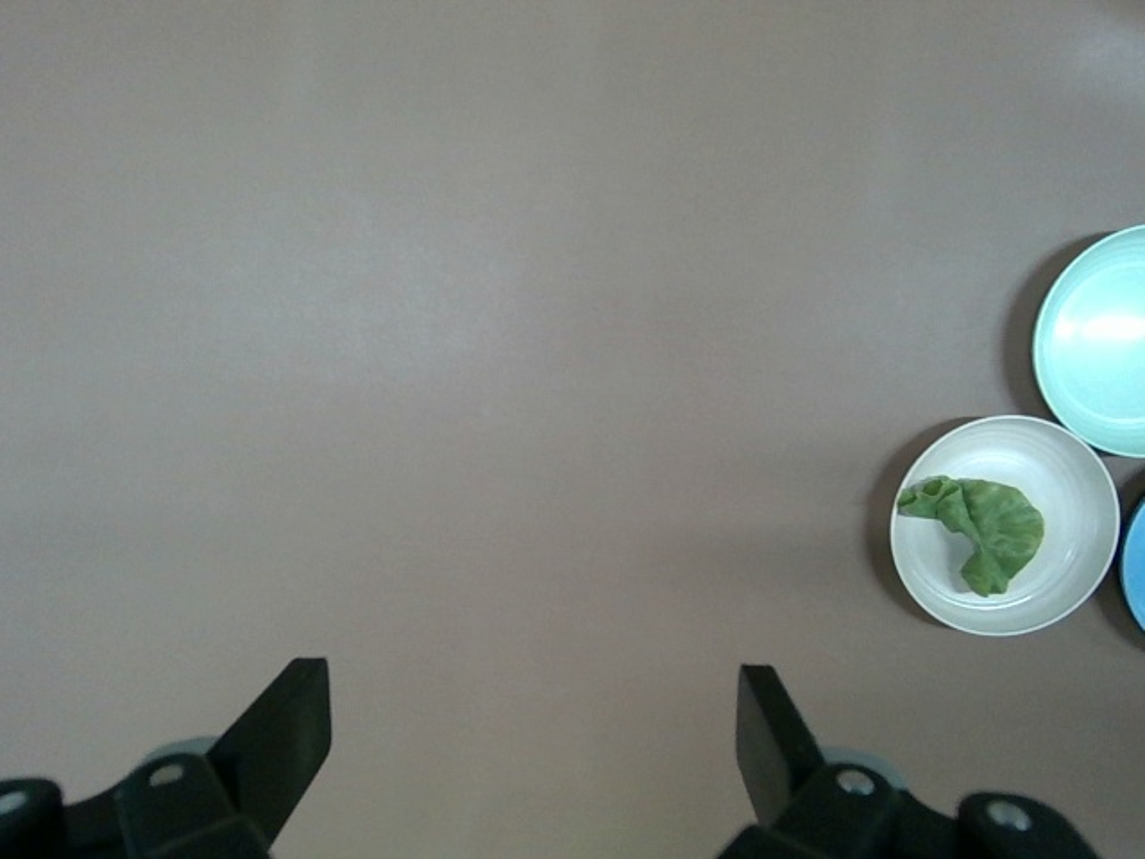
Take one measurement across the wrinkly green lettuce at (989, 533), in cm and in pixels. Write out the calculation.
Actual span ≈ 11.6 cm
Opposite edges: (936, 476), (1021, 567)
Span in pixels = √((1021 - 936)² + (567 - 476)²) = 125 px
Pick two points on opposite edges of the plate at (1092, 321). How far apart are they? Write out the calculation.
Actual span ≈ 16.4 cm
Opposite edges: (1088, 249), (1088, 441)
Span in pixels = 441 - 249 = 192 px
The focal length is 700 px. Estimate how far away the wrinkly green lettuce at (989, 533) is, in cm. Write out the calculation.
Distance from the camera = focal length · actual span / span in pixels = 700 · 11.6 / 125 = 65.0 cm
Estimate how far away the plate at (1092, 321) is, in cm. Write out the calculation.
Distance from the camera = focal length · actual span / span in pixels = 700 · 16.4 / 192 = 59.8 cm
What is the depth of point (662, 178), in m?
0.611
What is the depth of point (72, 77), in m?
0.620
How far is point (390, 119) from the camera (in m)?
0.614
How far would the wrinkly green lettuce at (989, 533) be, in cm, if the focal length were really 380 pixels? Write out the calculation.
Distance from the camera = focal length · actual span / span in pixels = 380 · 11.6 / 125 = 35.3 cm
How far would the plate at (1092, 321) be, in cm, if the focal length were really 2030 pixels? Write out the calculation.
Distance from the camera = focal length · actual span / span in pixels = 2030 · 16.4 / 192 = 173.4 cm
